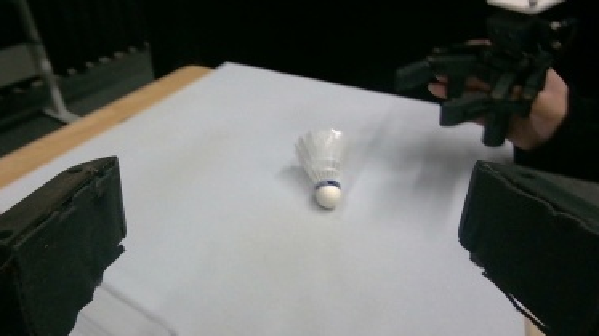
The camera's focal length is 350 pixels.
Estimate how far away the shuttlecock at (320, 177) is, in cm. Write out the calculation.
Real size: about 8.3 cm
Endpoints: (320, 130), (320, 205)
Size in pixels = 205 - 130 = 75 px
Distance from the camera = focal length * real size / size in pixels = 350 * 8.3 / 75 = 38.7 cm
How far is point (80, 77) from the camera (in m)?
2.27
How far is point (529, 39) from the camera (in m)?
0.32
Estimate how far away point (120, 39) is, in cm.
251.4
